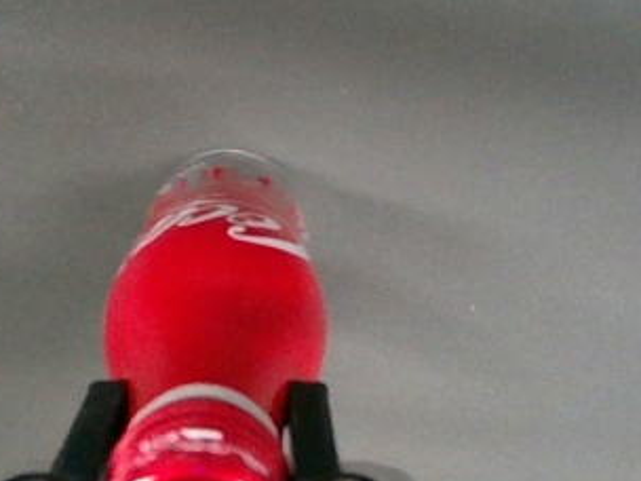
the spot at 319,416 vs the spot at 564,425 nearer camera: spot at 319,416
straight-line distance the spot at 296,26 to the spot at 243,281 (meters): 0.132
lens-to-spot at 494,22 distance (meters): 0.275
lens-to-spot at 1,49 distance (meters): 0.260
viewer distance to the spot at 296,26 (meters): 0.268
